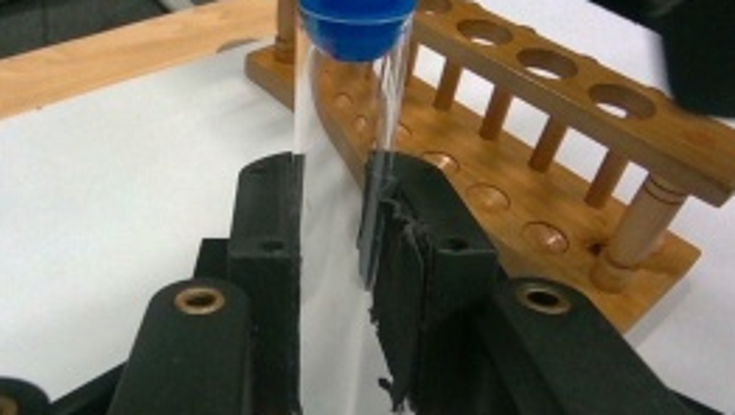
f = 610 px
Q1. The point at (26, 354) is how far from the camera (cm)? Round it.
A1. about 21cm

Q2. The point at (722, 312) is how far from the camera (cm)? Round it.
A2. about 28cm

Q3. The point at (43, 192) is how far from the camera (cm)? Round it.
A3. about 27cm

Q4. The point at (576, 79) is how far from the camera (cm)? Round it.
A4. about 23cm

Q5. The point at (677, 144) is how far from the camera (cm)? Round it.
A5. about 21cm

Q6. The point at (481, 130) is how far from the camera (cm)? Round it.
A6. about 32cm

